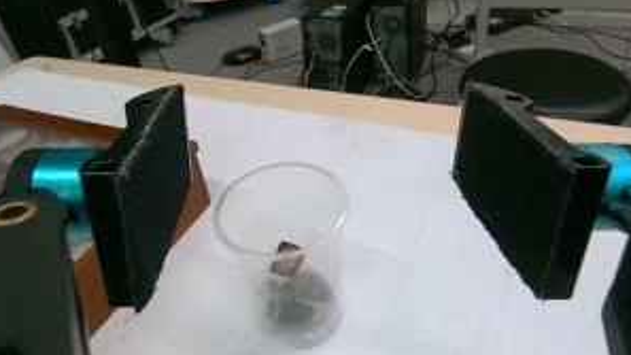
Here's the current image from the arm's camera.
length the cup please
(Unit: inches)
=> Maybe 4 inches.
